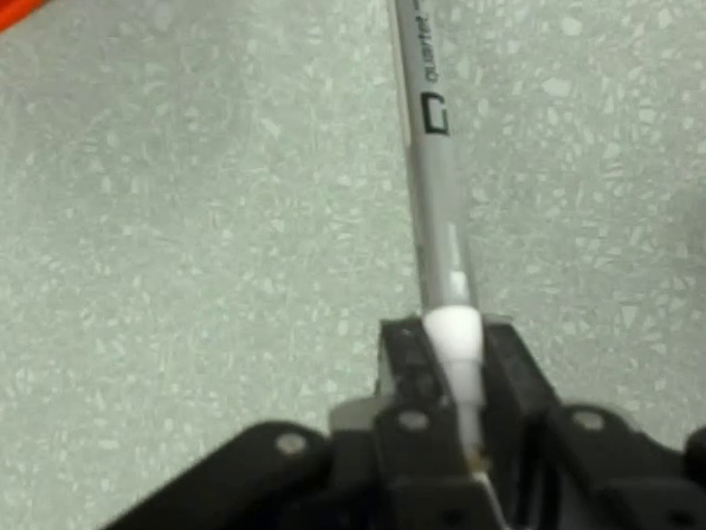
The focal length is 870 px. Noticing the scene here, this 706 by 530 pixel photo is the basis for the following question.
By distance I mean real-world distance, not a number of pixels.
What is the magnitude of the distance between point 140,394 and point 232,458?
19.6cm

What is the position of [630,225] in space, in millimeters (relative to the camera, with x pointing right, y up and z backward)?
(81, 12, -262)

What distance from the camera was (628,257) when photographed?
26.6 centimetres

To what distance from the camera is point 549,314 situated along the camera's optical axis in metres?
0.277

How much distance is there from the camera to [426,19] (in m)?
0.206

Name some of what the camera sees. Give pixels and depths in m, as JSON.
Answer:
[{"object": "marker", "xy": [432, 141], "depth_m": 0.189}]

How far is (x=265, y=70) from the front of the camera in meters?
0.249

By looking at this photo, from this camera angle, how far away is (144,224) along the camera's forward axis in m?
0.273

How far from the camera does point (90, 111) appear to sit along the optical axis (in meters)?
0.258

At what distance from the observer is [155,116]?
25.7cm

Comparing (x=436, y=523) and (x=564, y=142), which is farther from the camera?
(x=564, y=142)

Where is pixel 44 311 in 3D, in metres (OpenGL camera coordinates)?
(-0.106, -0.016, -0.290)

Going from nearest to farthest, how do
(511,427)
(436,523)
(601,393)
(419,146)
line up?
(436,523), (511,427), (419,146), (601,393)

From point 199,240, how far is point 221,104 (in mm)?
45

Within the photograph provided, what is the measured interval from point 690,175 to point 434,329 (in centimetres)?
12.4

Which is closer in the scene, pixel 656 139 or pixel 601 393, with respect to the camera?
pixel 656 139

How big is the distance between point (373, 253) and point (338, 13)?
0.241ft

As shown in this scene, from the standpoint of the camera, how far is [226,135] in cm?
25.8
